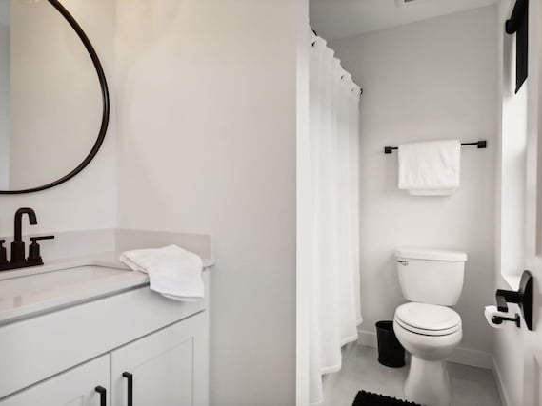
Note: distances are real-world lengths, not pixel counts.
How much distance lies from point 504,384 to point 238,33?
228cm

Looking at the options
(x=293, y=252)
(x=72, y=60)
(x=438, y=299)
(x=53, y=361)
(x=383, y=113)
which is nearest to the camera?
(x=53, y=361)

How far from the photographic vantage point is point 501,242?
1.87 meters

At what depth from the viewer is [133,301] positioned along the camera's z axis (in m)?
1.08

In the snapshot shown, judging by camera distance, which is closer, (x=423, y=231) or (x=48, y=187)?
(x=48, y=187)

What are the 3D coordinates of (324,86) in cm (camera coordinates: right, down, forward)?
(30, -65, 180)

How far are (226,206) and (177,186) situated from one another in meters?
0.27

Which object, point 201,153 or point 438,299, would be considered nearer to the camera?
point 201,153

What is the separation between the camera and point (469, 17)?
223 centimetres

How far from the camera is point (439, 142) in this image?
7.22 ft

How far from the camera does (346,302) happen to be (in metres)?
2.09

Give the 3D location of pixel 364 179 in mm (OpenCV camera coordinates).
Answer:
(749, -191, 2594)

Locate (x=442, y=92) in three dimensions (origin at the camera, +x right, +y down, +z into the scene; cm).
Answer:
(123, -79, 232)

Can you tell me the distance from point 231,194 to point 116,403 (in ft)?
2.65

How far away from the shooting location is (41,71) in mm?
1368

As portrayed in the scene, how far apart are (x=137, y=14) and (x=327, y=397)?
2.27 metres

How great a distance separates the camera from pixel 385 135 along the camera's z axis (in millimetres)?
2511

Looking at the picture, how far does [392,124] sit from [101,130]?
1.99 metres

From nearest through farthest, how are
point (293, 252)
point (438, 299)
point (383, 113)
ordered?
1. point (293, 252)
2. point (438, 299)
3. point (383, 113)

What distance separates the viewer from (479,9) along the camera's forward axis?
2.19 metres

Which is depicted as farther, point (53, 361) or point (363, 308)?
point (363, 308)

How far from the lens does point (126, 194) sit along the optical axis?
1625mm

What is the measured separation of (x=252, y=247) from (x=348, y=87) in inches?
56.1
